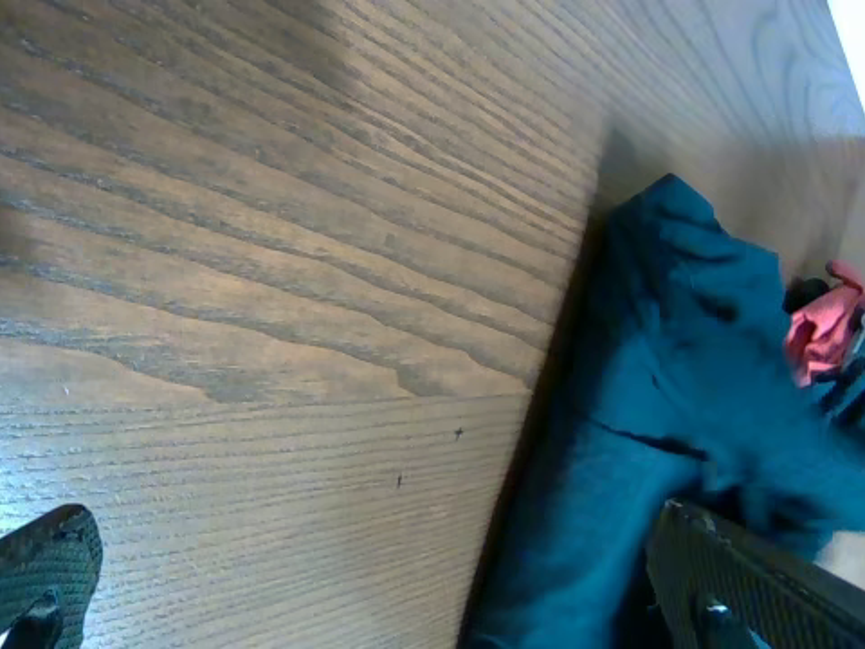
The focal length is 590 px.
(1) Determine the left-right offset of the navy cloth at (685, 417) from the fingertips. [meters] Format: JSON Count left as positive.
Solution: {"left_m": -0.15}
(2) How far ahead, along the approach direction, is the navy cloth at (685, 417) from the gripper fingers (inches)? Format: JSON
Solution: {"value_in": 6}
